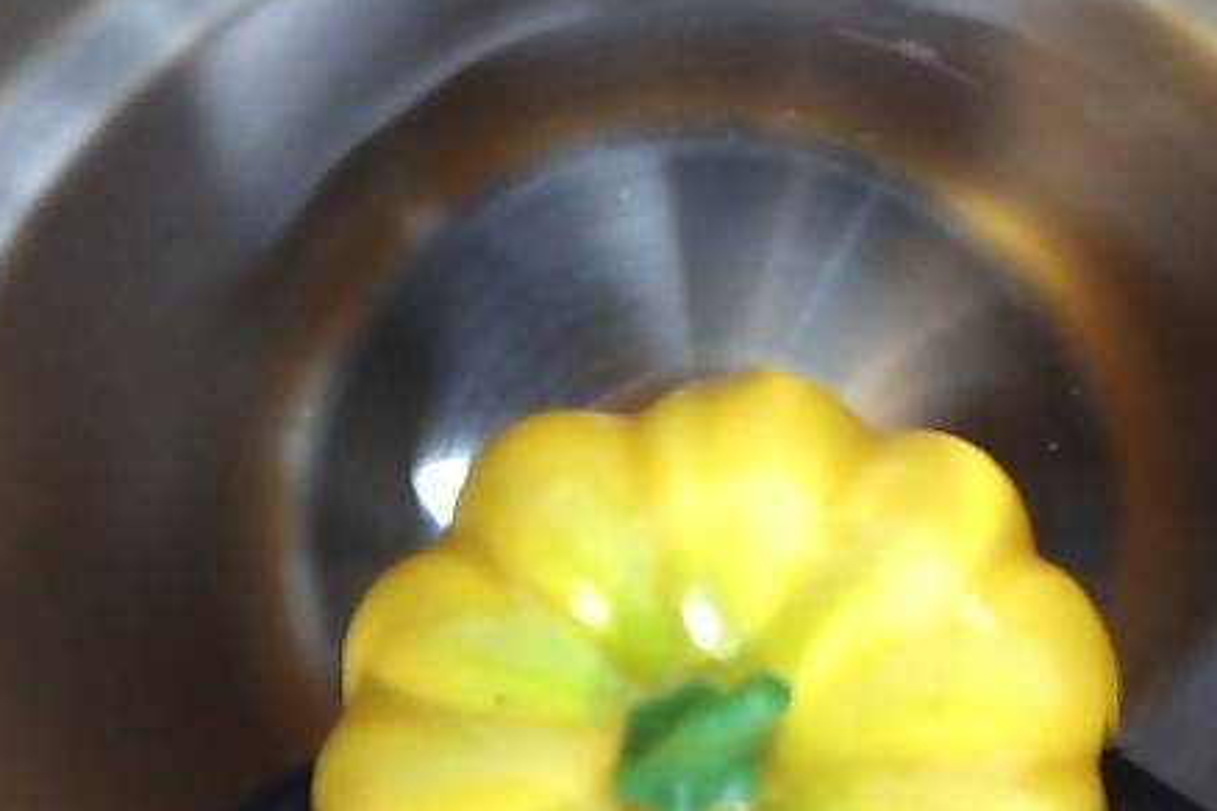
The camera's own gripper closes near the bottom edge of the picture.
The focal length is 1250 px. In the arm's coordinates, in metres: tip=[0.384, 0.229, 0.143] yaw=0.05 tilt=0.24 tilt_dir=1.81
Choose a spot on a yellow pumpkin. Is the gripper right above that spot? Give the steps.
Yellow pumpkin: pixel (712, 787)
Where the gripper would land: (715, 802)
Gap right in the picture ≈ 0.000 m
Gap up in the picture ≈ 0.010 m
Picture right, in the arm's axes = (cos(yaw), sin(yaw)) = (cos(0.05), sin(0.05)) = (0.999, 0.050)
Picture up, in the arm's axes = (-sin(yaw), cos(yaw)) = (-0.050, 0.999)
Move = gap right × picture right + gap up × picture up = 0.000 × (0.999, 0.050) + 0.010 × (-0.050, 0.999) = (-0.001, 0.010) m
Goal = tip + move = (0.384, 0.229) + (-0.001, 0.010) = (0.383, 0.239) m
Distance to move = √((-0.001)² + 0.010²) = 0.010 m
Lined up (within 0.02 m)? 0.010 < 0.02, so yes
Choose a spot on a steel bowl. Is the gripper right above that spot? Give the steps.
Steel bowl: pixel (131, 393)
Where the gripper would land: (715, 802)
Gap right in the picture ≈ -0.067 m
Gap up in the picture ≈ 0.037 m
Picture right, in the arm's axes = (cos(yaw), sin(yaw)) = (cos(0.05), sin(0.05)) = (0.999, 0.050)
Picture up, in the arm's axes = (-sin(yaw), cos(yaw)) = (-0.050, 0.999)
Move = gap right × picture right + gap up × picture up = -0.067 × (0.999, 0.050) + 0.037 × (-0.050, 0.999) = (-0.069, 0.034) m
Goal = tip + move = (0.384, 0.229) + (-0.069, 0.034) = (0.315, 0.263) m
Distance to move = √((-0.069)² + 0.034²) = 0.077 m
Lined up (within 0.02 m)? 0.077 ≥ 0.02, so no
